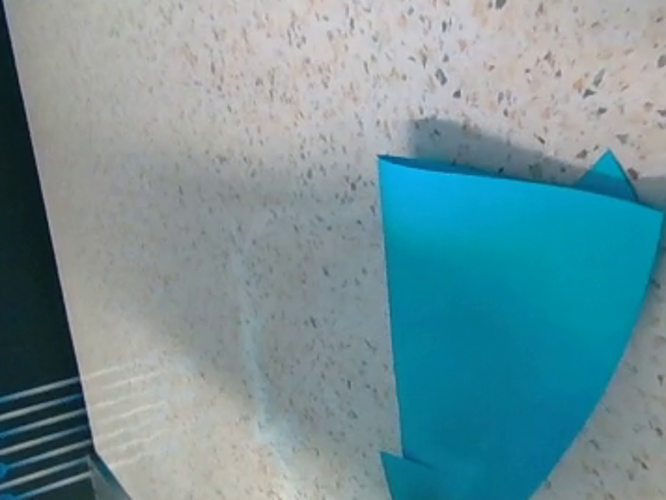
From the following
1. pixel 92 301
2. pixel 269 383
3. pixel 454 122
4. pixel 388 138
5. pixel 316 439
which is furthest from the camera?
pixel 92 301

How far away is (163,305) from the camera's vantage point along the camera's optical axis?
0.46 m

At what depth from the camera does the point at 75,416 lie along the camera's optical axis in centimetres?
83.0

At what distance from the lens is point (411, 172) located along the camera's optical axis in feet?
0.67

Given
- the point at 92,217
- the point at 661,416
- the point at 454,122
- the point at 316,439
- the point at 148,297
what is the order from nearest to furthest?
the point at 661,416
the point at 454,122
the point at 316,439
the point at 148,297
the point at 92,217

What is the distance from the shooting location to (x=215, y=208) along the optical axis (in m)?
0.35

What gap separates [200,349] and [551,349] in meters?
0.27

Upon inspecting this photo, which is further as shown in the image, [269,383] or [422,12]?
[269,383]

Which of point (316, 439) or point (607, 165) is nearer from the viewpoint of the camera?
point (607, 165)

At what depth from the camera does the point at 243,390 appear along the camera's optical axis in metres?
0.37

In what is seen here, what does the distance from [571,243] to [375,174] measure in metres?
0.08

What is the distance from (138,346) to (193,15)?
0.910ft

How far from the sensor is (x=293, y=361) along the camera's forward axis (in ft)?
1.01

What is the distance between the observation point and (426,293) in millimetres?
212

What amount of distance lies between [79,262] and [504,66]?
54.8 centimetres

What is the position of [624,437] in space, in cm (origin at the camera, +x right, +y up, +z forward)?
(6.6, -4.3, 15.8)

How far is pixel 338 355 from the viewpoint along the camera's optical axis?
0.894ft

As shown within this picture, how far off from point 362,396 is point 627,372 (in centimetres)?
12.5

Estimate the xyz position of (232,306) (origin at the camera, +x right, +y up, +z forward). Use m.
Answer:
(-0.047, -0.027, 0.358)

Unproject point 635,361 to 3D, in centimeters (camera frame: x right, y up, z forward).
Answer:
(6.6, -2.4, 15.1)

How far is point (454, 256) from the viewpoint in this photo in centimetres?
19.6

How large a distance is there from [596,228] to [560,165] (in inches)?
0.68

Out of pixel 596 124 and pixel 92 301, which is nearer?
pixel 596 124
